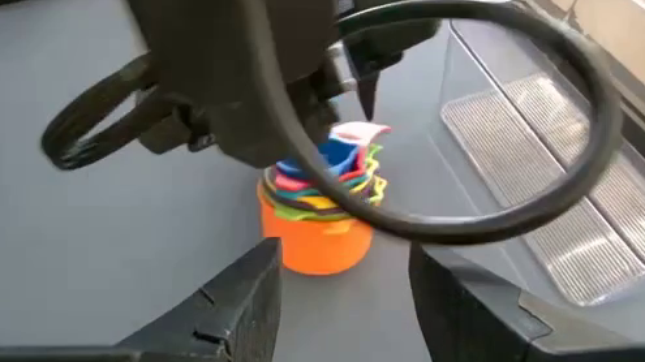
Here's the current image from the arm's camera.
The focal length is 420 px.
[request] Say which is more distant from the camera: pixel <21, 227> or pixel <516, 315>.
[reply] Pixel <21, 227>.
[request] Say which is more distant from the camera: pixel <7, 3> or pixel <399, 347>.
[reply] Pixel <7, 3>.
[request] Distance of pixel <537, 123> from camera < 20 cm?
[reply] Nope.
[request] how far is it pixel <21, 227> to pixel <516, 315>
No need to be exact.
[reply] 38 cm.
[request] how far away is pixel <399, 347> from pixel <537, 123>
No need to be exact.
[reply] 24 cm.
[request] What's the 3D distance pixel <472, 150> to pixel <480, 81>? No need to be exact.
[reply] 8 cm.
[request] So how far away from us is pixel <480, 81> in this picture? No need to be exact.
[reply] 41 cm.
